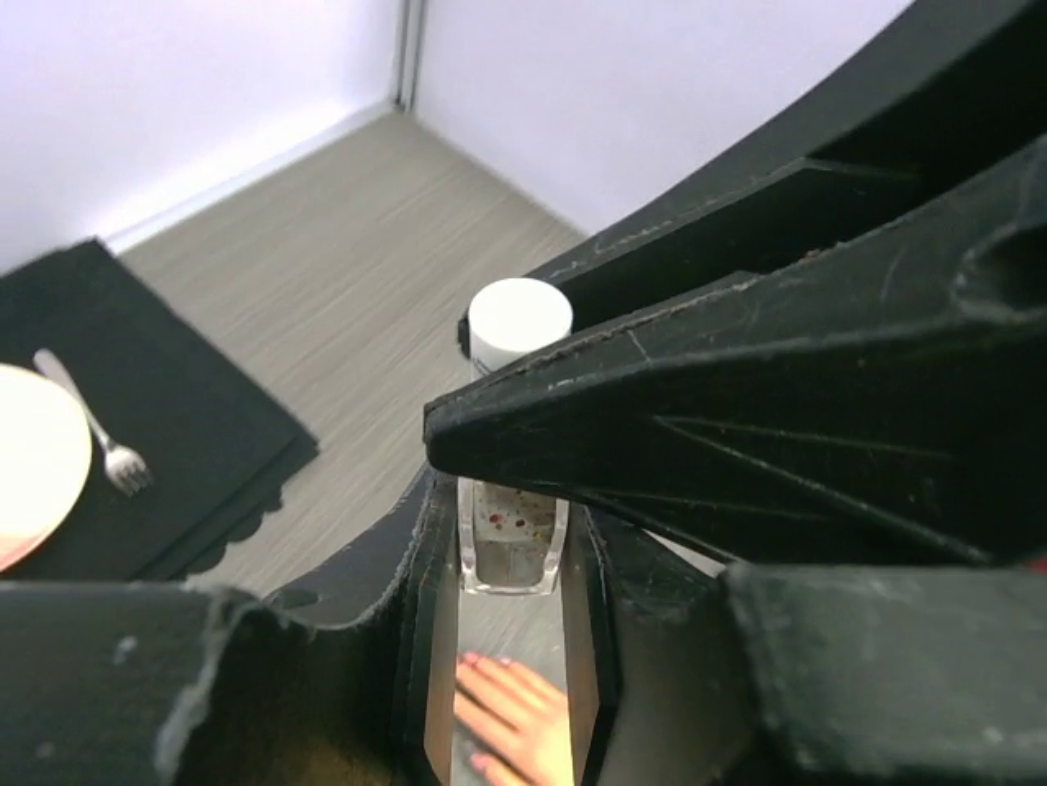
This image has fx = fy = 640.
Can you estimate how wide the white cap actually is? Answer: 0.6 in
Which of the white cap and the fork is at the greater distance from the camera? Answer: the fork
